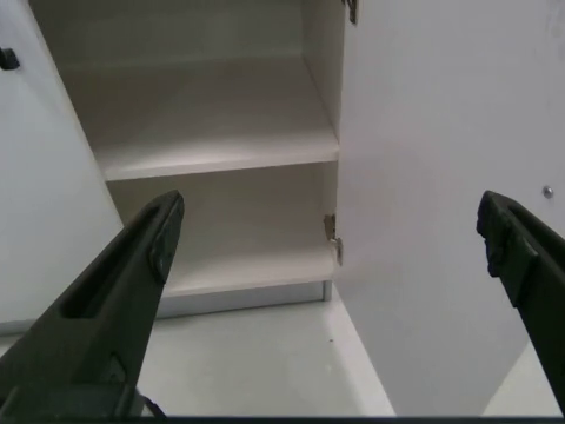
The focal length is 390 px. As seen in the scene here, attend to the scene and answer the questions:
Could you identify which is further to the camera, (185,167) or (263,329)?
(263,329)

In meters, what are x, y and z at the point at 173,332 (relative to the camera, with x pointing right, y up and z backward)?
(-0.230, -0.257, -0.833)

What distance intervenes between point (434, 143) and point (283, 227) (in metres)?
0.539

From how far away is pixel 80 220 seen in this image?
24.69 inches

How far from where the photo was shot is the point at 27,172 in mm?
567

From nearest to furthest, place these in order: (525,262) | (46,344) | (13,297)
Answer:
(46,344) → (525,262) → (13,297)

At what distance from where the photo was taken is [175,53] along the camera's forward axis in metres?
0.902

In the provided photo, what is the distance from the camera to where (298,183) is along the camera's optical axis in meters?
0.940

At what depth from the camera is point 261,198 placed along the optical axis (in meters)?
0.916

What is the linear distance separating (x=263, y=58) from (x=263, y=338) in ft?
2.088

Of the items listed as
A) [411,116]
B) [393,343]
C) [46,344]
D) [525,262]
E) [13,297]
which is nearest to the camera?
[46,344]

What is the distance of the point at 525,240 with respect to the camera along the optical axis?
3.68 inches

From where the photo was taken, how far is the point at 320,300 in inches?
33.66

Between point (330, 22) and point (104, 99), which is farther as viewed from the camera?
point (104, 99)

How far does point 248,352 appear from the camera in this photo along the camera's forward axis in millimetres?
782

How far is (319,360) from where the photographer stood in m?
0.755

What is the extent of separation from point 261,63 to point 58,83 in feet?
1.622

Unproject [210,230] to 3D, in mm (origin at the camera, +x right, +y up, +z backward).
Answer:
(-159, -41, -862)

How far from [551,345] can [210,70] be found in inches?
35.16

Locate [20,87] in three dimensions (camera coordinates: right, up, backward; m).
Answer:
(-0.322, 0.153, -0.492)

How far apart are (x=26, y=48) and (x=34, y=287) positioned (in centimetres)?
43.6

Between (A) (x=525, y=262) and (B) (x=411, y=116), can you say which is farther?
(B) (x=411, y=116)

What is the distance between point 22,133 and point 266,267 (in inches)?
17.99
